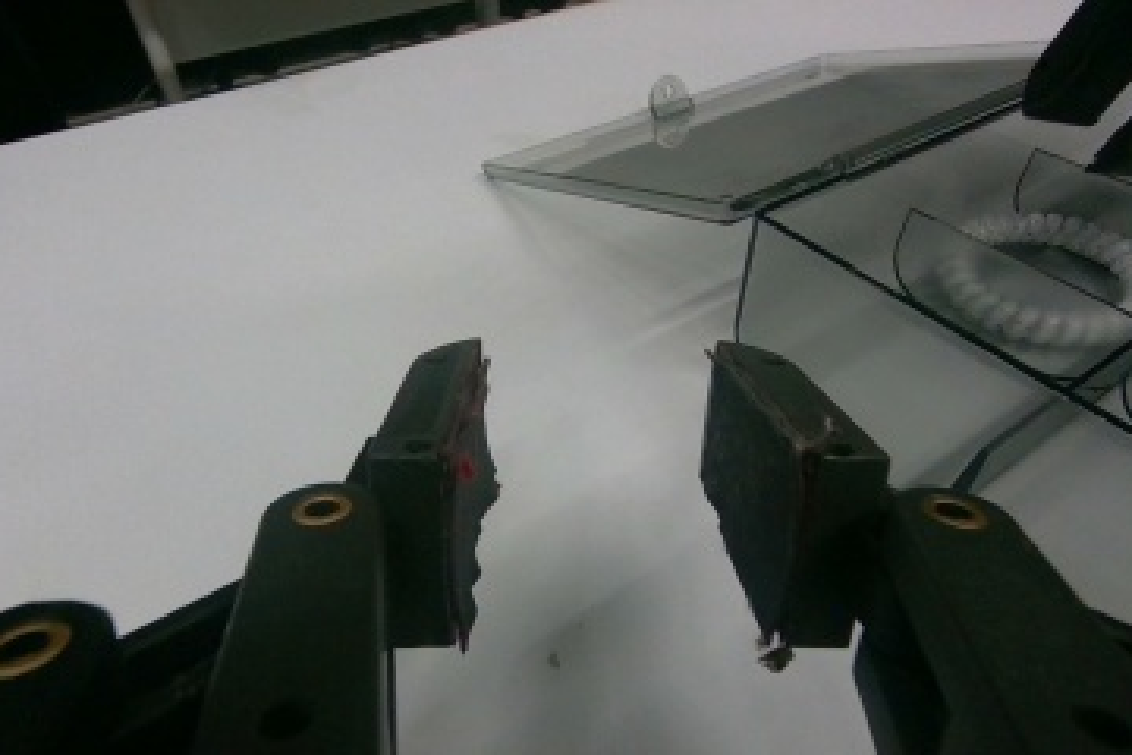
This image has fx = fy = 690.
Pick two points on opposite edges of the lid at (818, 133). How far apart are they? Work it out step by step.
Actual size ≈ 15.6 cm
Endpoints: (495, 176), (1010, 108)
Size in pixels = √((1010 − 495)² + (176 − 108)²) = 519 px
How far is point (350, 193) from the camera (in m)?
0.25
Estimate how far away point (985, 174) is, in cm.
19.3
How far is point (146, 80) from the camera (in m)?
1.42
